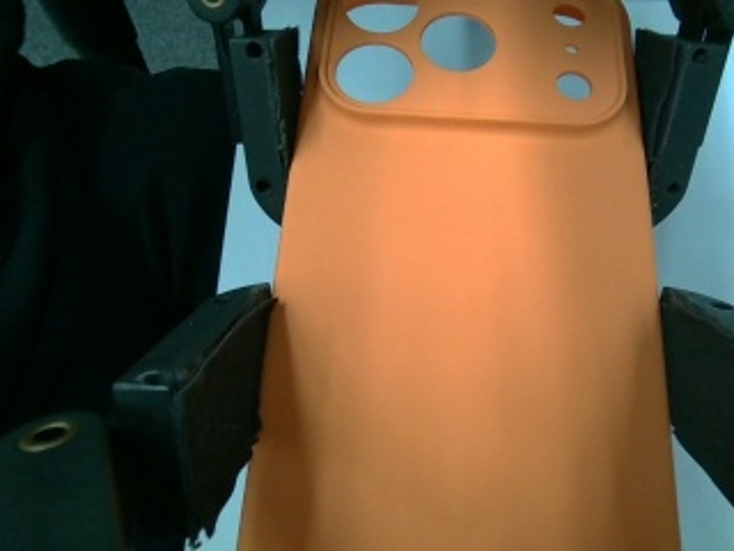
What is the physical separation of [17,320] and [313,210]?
0.809 ft

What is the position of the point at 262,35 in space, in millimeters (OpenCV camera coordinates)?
(-19, -45, 96)

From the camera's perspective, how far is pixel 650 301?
3.22 inches

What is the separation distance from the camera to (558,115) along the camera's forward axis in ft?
0.292

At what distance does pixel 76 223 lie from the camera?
0.307 meters

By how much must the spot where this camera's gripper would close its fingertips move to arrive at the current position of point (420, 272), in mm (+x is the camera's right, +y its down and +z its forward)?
(-10, -7, -24)

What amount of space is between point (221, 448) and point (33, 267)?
25.9cm

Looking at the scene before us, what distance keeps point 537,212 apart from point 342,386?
0.150ft

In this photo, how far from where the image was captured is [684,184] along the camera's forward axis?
0.334 feet

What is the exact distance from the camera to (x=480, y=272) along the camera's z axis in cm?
8.6

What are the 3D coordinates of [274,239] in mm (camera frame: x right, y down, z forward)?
(-37, -14, 205)

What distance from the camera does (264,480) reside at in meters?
0.082

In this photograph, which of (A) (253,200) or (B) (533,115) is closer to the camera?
(B) (533,115)

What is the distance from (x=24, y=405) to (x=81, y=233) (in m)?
0.099

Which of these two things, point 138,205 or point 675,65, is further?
point 138,205

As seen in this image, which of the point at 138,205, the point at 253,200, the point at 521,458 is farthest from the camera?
the point at 138,205

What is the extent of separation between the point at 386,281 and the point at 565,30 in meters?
0.060

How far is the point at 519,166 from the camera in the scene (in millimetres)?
89

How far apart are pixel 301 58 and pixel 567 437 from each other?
20.6 cm

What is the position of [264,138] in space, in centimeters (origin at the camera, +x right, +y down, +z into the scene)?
(-2.0, -2.7, 10.2)

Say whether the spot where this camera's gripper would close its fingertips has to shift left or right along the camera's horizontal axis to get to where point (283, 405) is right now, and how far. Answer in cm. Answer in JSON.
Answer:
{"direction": "left", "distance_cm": 3.3}

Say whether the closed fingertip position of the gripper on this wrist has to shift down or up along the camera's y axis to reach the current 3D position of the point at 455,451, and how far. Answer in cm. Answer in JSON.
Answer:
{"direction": "down", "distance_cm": 2.2}

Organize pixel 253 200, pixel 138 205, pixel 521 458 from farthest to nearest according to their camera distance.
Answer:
pixel 138 205 → pixel 253 200 → pixel 521 458

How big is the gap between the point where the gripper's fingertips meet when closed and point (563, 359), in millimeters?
34

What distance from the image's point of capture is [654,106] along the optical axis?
9.2cm

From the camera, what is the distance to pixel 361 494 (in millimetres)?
80

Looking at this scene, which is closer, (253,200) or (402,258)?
(402,258)
